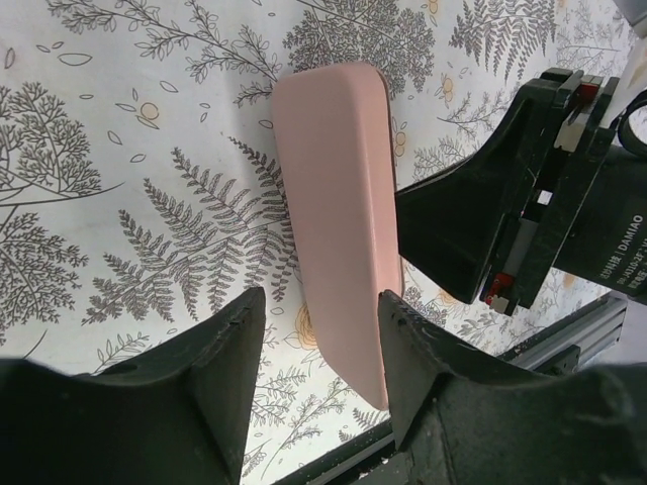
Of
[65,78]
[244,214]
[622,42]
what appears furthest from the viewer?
[622,42]

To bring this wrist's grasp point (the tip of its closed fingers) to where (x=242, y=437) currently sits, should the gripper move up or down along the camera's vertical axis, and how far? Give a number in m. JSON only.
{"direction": "down", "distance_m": 0.033}

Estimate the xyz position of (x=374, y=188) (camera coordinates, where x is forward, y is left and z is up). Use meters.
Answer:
(0.151, -0.019, 0.022)

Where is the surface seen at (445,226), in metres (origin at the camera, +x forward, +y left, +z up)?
(0.192, -0.059, 0.009)

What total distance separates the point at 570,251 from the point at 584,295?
0.493 m

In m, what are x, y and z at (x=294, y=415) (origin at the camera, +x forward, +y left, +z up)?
(0.269, 0.021, -0.116)

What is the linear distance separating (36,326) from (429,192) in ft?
0.610

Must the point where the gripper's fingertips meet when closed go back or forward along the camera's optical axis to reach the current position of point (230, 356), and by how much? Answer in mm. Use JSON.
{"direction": "back", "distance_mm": 55}

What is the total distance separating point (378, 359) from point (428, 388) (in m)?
0.106

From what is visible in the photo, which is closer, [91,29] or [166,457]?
[166,457]

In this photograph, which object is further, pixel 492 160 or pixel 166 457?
pixel 492 160

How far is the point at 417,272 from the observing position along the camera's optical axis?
316 millimetres

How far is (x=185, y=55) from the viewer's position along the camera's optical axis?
17.8 cm

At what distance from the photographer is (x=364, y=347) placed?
187mm

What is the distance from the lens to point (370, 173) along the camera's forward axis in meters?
0.148

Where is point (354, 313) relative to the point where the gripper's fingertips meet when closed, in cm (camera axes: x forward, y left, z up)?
(3.7, -1.6, -1.3)

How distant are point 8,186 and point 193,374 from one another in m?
0.136

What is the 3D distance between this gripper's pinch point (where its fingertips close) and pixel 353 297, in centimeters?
3.5

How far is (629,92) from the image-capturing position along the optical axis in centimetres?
12.8

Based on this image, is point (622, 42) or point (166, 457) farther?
point (622, 42)

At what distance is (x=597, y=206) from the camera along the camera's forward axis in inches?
5.78

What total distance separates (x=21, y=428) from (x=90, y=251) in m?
0.158

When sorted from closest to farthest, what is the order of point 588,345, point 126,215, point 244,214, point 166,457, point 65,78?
point 166,457 → point 65,78 → point 126,215 → point 244,214 → point 588,345

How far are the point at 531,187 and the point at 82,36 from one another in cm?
18.6

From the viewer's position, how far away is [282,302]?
24.1 centimetres

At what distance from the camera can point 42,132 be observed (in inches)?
6.03

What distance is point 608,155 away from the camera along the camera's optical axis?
0.486ft
